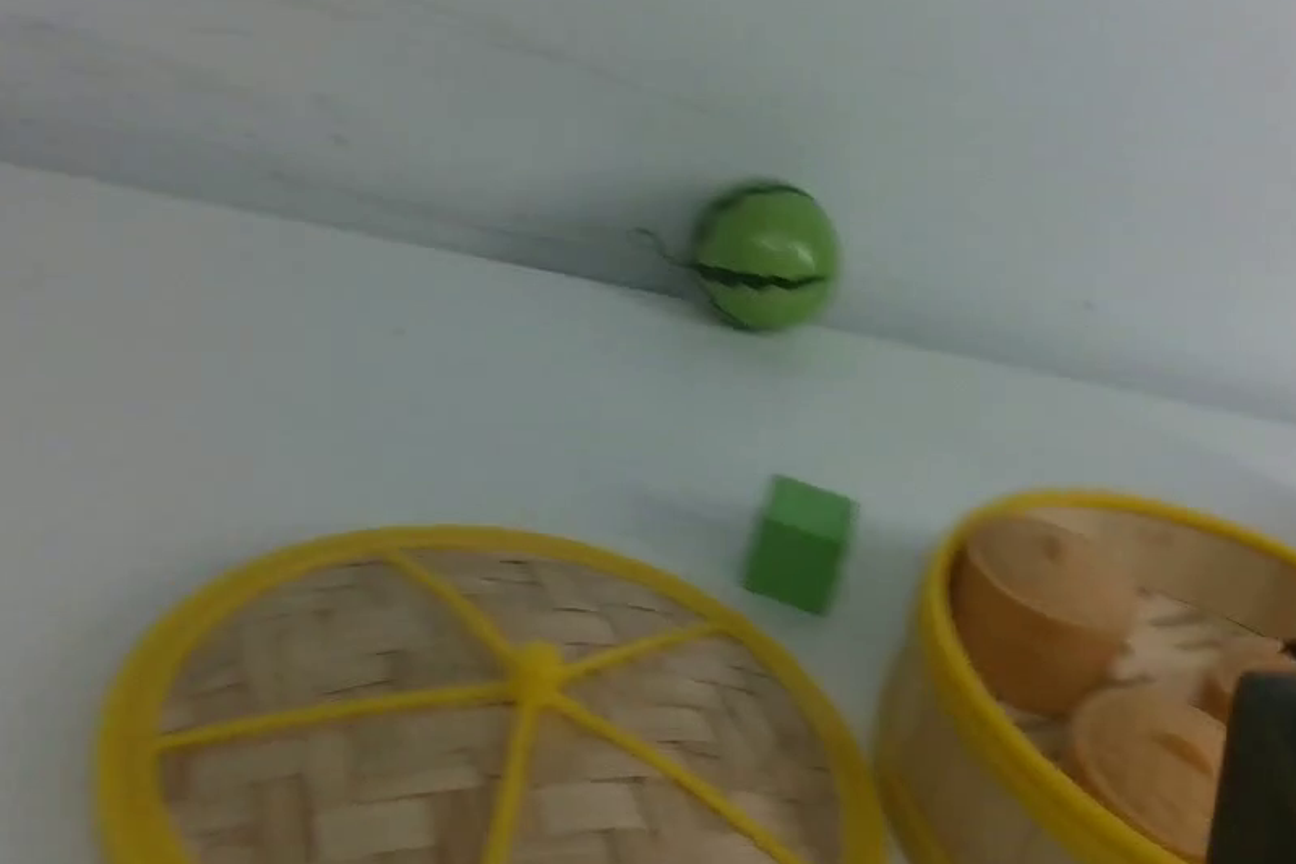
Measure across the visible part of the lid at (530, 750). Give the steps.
Actual size ≈ 21.2 cm
Edges: (94, 750), (858, 750)
Size in pixels = 858 - 94 = 764 px
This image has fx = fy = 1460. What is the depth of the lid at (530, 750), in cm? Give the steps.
Depth = focal length × actual size / size in pixels = 1460 × 21.2 / 764 = 40.5 cm
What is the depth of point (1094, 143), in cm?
77.6
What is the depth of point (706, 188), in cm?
76.8
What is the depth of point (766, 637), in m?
0.475
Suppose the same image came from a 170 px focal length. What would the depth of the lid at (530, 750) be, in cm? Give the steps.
Depth = focal length × actual size / size in pixels = 170 × 21.2 / 764 = 4.7 cm
